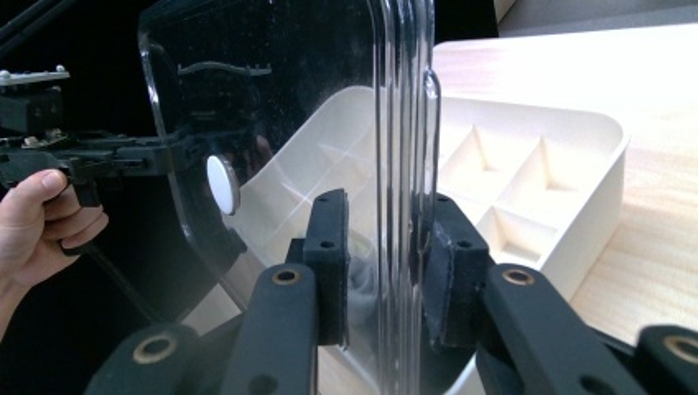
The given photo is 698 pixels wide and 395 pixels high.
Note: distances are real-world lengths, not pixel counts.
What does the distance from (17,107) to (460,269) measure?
0.353 metres

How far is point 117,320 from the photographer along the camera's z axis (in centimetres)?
112.5

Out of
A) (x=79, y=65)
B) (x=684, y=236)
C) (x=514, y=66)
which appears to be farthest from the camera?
(x=79, y=65)

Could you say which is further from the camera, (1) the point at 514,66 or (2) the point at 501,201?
(1) the point at 514,66

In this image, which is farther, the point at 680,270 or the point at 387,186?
the point at 680,270

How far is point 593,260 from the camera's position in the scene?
8.63 inches

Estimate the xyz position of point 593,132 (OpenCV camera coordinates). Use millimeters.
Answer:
(148, -38, 214)

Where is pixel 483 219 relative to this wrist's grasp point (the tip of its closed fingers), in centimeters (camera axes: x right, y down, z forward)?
(8.2, 0.9, 12.8)

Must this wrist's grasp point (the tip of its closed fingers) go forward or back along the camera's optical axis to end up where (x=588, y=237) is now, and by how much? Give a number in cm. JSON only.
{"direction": "forward", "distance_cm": 8.4}

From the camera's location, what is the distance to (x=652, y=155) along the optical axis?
25.2 centimetres

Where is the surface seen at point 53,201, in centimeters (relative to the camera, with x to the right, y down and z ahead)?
(-24.6, 0.5, 29.6)

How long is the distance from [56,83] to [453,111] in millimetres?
345

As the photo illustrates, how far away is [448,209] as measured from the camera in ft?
0.305

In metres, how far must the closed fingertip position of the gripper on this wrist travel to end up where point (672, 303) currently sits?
0.193

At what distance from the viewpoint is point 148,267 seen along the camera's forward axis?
109.5 cm

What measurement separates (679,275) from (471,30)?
1186 mm

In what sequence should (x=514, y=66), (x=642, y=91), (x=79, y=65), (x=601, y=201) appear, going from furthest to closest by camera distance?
(x=79, y=65)
(x=514, y=66)
(x=642, y=91)
(x=601, y=201)

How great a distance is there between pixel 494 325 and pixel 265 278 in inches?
1.78

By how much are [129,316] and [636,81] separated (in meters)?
1.360

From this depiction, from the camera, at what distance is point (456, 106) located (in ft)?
0.947

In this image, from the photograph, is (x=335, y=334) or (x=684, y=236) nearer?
(x=335, y=334)

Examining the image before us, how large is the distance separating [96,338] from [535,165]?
4.351 feet

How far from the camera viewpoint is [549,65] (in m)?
0.368

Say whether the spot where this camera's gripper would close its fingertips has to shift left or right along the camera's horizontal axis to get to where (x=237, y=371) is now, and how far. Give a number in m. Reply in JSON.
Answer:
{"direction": "left", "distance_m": 0.024}

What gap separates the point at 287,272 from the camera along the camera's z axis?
0.239ft

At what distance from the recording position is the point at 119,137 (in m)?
0.333

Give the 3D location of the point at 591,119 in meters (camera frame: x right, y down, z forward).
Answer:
(0.143, -0.045, 0.209)
